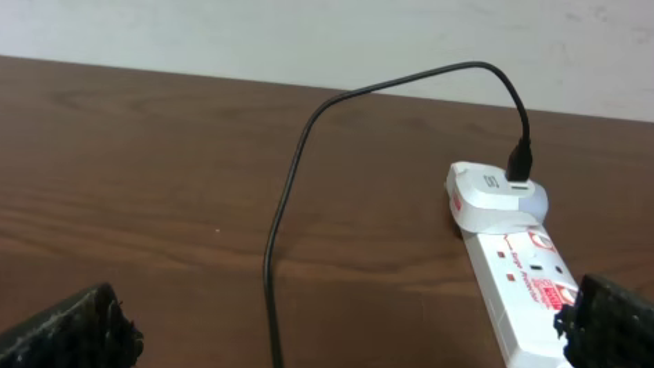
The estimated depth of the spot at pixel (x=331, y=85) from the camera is 60.7 centimeters.
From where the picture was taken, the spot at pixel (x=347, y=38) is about 57.1 centimeters away.
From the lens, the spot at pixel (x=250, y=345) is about 27.5 centimeters away.
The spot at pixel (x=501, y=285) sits 30.0 centimeters from the camera.
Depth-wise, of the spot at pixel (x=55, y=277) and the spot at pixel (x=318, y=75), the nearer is the spot at pixel (x=55, y=277).
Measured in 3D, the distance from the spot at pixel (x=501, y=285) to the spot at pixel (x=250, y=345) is 16.6 centimeters.
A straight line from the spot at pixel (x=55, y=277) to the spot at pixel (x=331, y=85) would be 40.6 centimeters long.
